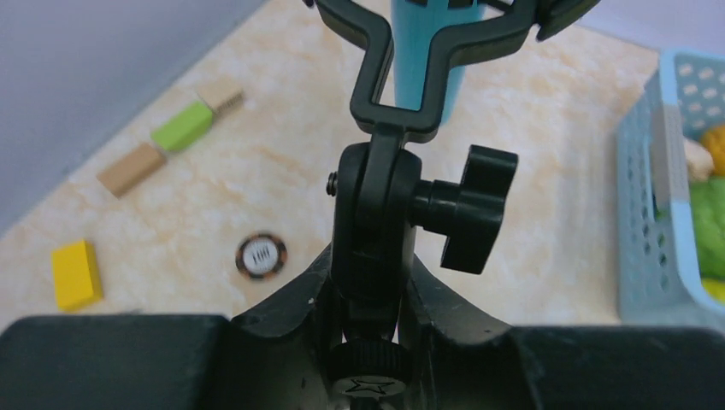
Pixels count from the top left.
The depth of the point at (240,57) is 40.0 centimetres.
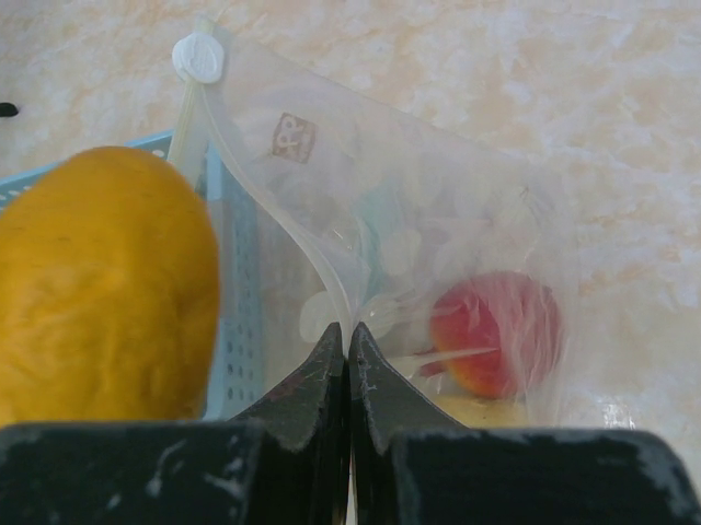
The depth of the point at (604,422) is 28.1 centimetres.
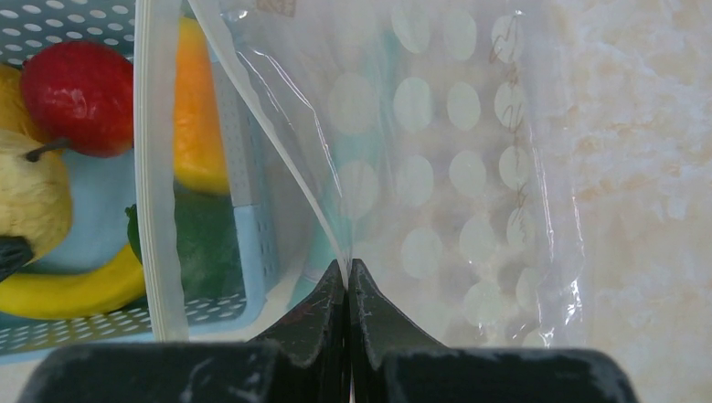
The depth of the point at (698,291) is 26.8 centimetres.
